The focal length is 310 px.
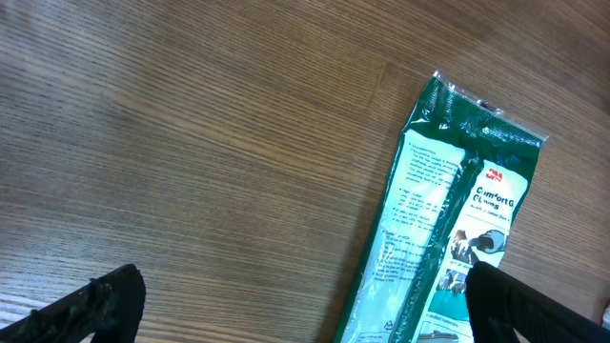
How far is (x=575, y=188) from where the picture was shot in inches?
11.77

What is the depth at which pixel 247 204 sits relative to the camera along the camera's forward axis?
0.213m

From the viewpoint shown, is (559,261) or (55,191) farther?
(559,261)

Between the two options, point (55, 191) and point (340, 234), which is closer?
point (55, 191)

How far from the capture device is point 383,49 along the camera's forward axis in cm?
22.8

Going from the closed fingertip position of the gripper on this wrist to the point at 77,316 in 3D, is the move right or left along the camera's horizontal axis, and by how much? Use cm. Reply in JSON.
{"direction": "left", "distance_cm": 4.7}

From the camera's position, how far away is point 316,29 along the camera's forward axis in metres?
0.213

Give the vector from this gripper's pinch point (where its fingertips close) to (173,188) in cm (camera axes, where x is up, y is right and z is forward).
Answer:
(2.4, -8.3, 10.3)

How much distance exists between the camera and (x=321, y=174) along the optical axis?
0.739 ft

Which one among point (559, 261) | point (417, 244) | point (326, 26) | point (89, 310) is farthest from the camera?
point (559, 261)

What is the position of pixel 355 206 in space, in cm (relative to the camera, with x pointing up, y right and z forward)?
(-2.6, 3.8, 23.5)

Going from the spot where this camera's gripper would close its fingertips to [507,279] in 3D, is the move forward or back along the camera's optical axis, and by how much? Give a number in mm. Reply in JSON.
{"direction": "back", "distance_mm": 18}

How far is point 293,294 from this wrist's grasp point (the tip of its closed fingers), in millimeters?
146

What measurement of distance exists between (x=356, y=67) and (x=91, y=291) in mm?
204

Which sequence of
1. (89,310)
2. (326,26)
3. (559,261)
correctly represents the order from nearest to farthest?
(89,310)
(326,26)
(559,261)

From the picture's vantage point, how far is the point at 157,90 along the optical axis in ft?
0.622

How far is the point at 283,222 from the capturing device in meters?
0.221

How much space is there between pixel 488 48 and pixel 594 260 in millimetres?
252

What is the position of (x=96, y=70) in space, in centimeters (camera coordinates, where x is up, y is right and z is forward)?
(6.0, -12.2, 18.0)

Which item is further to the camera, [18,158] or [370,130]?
[370,130]

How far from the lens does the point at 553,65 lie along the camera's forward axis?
275 mm

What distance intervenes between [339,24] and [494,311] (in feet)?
0.655

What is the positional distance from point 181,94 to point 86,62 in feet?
0.178

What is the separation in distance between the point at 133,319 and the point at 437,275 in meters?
0.232

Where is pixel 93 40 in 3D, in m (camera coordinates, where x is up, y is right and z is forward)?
(0.077, -0.123, 0.178)

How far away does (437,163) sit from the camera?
0.773ft

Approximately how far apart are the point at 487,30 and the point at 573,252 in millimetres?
237
